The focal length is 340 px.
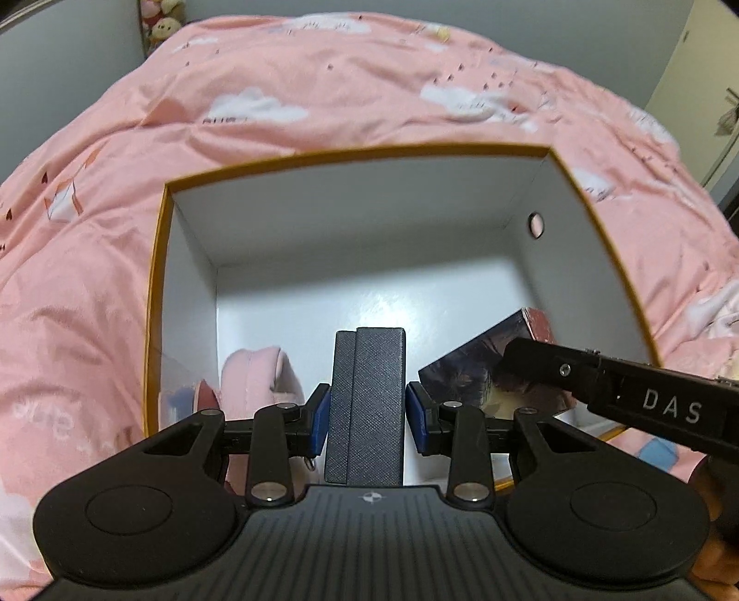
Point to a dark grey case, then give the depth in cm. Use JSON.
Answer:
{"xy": [367, 402], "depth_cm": 12.9}

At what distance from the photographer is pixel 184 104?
0.349 meters

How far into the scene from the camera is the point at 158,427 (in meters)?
0.142

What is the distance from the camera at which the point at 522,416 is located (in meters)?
0.088

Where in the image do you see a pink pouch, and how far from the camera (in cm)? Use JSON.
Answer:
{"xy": [254, 379], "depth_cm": 14.4}

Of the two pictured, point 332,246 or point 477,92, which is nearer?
point 332,246

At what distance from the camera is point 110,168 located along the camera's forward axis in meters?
0.282

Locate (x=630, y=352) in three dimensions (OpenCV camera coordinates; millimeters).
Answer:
(179, 30, 187)

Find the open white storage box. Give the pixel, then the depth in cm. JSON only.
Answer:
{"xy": [351, 199], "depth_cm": 25.2}

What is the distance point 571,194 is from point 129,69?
2156 millimetres

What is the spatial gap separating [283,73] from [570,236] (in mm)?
419

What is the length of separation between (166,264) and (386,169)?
0.161 metres

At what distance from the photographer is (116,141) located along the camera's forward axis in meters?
0.305

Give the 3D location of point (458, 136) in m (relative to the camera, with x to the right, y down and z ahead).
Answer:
(0.113, -0.221, 0.396)

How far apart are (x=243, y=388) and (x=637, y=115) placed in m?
1.273

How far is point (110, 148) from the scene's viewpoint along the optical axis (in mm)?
298

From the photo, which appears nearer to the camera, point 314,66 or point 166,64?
point 314,66

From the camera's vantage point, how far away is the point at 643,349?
17.5cm

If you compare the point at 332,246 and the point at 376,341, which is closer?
the point at 376,341

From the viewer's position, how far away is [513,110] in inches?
21.48
